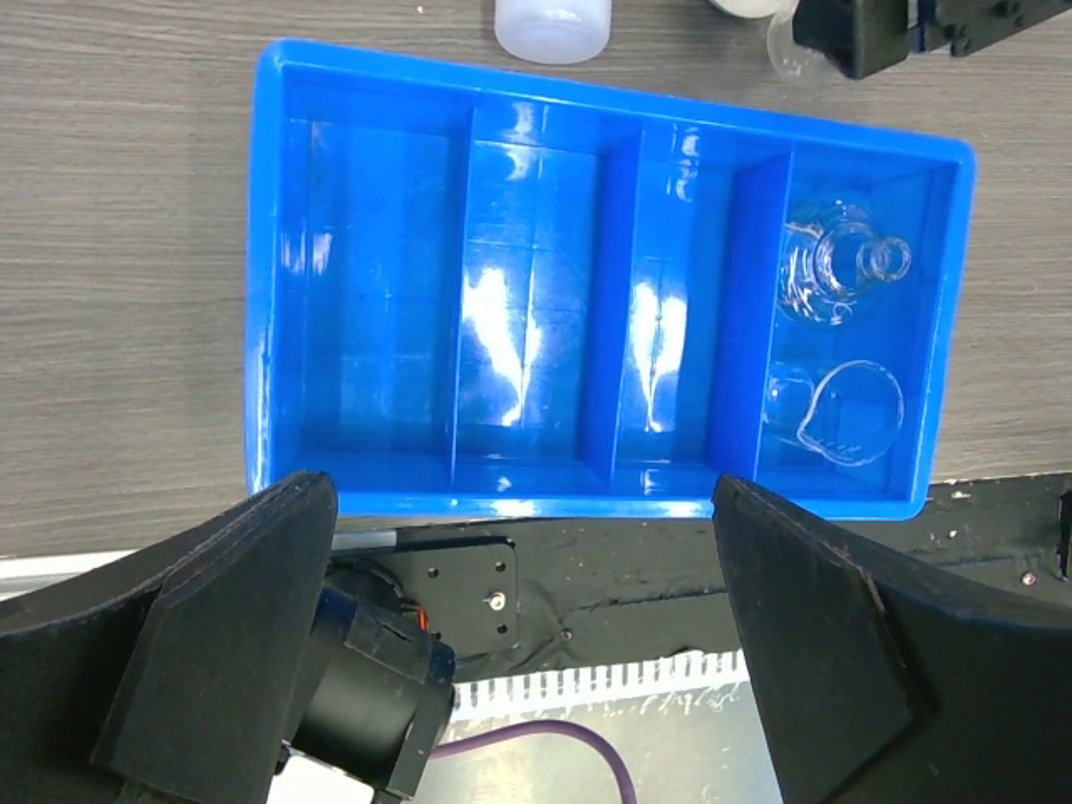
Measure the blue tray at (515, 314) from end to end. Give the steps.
Actual span ≈ 34.8 cm
Opposite edges: (248, 266), (945, 371)
Span in pixels = sqrt((945 - 248)^2 + (371 - 266)^2) = 705 px
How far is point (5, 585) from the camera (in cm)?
35.2
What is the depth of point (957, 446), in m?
0.46
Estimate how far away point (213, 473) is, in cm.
36.4
